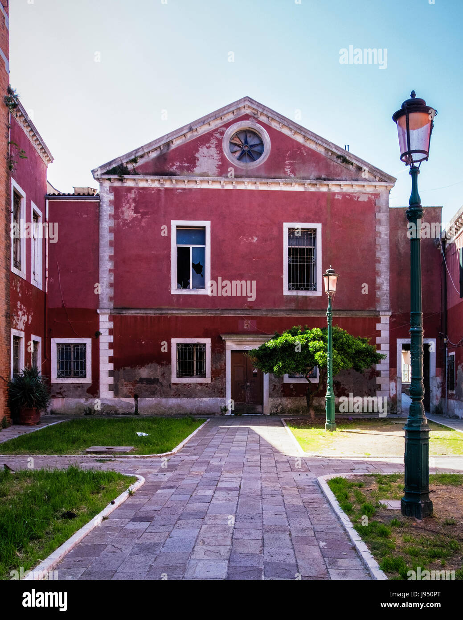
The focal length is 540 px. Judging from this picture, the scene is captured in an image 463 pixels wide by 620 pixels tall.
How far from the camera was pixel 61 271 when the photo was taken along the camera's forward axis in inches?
754

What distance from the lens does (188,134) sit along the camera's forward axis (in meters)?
19.4

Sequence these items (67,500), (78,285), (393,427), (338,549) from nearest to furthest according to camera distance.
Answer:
(338,549)
(67,500)
(393,427)
(78,285)

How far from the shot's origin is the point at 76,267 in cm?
1916

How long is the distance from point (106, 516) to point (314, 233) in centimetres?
1518

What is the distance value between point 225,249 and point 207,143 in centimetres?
384

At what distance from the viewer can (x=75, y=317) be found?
19078 mm

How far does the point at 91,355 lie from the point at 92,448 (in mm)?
8301

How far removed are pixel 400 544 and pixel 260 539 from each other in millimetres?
1377

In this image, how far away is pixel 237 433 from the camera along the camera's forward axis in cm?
1409

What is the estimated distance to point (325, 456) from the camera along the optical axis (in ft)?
35.0

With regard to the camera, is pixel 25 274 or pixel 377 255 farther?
pixel 377 255

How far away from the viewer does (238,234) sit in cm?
1955

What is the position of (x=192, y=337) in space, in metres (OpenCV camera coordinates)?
(-1.37, 0.97, 19.25)

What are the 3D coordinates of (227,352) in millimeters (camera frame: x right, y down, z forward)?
(-157, 1500, 19188)

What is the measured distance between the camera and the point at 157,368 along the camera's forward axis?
1903 centimetres

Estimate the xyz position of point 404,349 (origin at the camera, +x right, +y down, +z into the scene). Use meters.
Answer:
(6.99, 1.61, 22.00)

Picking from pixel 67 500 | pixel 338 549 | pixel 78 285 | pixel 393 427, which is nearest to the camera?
pixel 338 549

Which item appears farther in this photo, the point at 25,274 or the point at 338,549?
the point at 25,274

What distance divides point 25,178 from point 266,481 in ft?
42.7

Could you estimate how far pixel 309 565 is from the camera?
4.85 meters

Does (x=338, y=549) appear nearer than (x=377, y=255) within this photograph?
Yes

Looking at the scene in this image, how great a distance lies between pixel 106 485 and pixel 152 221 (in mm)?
13008
